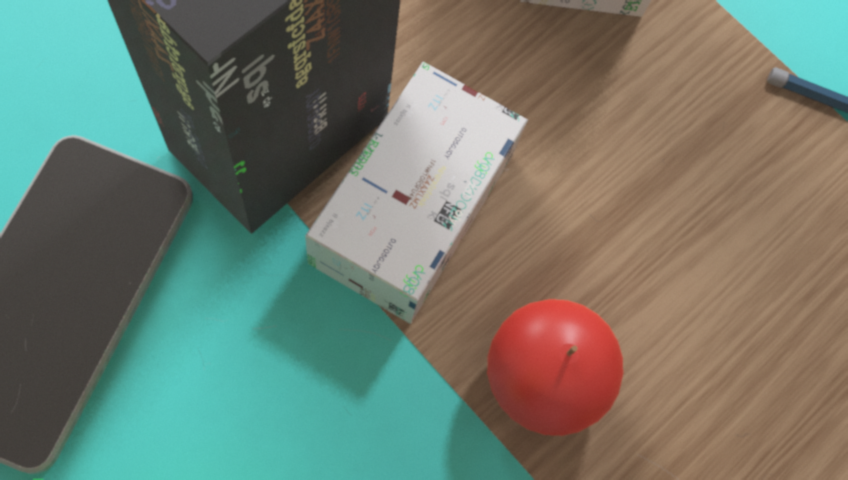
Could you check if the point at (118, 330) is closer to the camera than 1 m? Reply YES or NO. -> YES.
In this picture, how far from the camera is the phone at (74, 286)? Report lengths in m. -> Depth: 0.446 m.
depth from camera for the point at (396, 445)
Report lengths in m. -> 0.443 m or so.
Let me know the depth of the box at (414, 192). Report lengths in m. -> 0.439 m, roughly.
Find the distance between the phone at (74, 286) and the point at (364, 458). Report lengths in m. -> Around 0.162 m.
